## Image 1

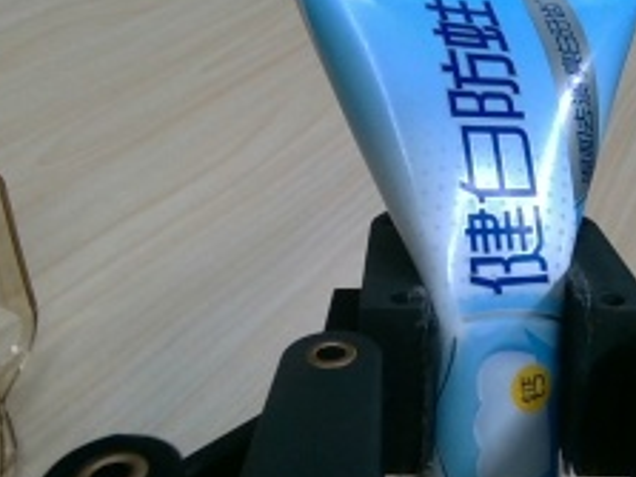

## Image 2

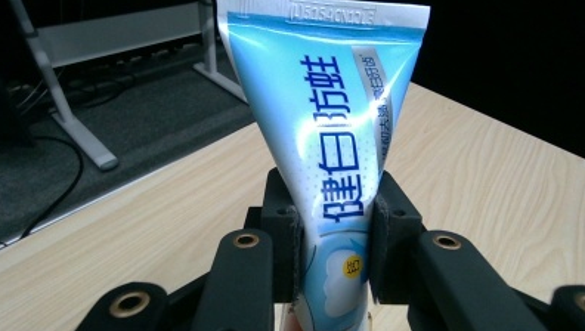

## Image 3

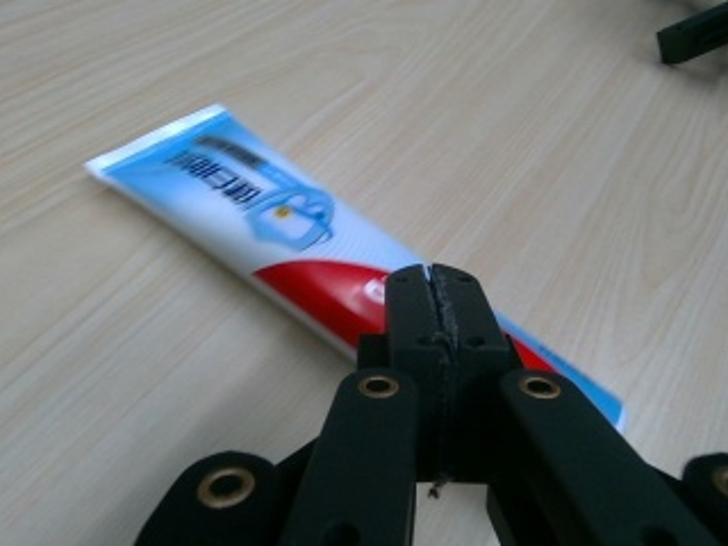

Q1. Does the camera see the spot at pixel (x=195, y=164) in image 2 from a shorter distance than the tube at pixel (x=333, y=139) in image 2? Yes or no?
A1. No

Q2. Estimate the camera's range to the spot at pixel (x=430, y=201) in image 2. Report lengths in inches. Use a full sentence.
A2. The depth of the spot at pixel (x=430, y=201) in image 2 is 14.0 inches.

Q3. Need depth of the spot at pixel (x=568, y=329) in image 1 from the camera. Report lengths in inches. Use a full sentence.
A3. In camera coordinates, the spot at pixel (x=568, y=329) in image 1 has a depth of 3.1 inches.

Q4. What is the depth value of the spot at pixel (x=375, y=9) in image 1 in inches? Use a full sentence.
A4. As far as I can tell, the spot at pixel (x=375, y=9) in image 1 is 3.4 inches from the camera.

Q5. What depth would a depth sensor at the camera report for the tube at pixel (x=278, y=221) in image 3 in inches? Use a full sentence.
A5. The distance from the camera to the tube at pixel (x=278, y=221) in image 3 comes out to 6.3 inches.

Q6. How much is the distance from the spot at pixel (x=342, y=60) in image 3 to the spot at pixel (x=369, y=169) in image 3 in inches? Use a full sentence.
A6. The Euclidean distance from the spot at pixel (x=342, y=60) in image 3 to the spot at pixel (x=369, y=169) in image 3 measures 2.9 inches.

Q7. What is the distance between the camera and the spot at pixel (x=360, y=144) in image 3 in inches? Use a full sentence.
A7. Seen from the camera, the spot at pixel (x=360, y=144) in image 3 lies at a depth of 8.6 inches.

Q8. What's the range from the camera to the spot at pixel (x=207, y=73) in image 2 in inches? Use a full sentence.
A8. The spot at pixel (x=207, y=73) in image 2 appears at a camera distance of 73.4 inches.

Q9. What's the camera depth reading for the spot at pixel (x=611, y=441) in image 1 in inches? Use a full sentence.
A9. In camera coordinates, the spot at pixel (x=611, y=441) in image 1 has a depth of 3.0 inches.

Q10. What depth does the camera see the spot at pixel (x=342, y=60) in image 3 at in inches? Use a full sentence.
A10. The distance from the camera to the spot at pixel (x=342, y=60) in image 3 comes out to 9.7 inches.

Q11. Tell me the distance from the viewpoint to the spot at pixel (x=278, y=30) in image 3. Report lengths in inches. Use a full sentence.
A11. Measured from the camera, the spot at pixel (x=278, y=30) in image 3 is 9.9 inches away.

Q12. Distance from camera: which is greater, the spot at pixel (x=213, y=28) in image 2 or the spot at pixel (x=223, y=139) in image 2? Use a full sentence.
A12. Seen from the camera, of the spot at pixel (x=213, y=28) in image 2 and the spot at pixel (x=223, y=139) in image 2 the further one is the spot at pixel (x=213, y=28) in image 2.

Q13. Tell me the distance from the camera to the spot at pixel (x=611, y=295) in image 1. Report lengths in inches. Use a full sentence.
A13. The spot at pixel (x=611, y=295) in image 1 appears at a camera distance of 2.9 inches.

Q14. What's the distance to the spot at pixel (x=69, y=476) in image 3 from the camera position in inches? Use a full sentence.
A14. The camera sees the spot at pixel (x=69, y=476) in image 3 at a depth of 5.3 inches.

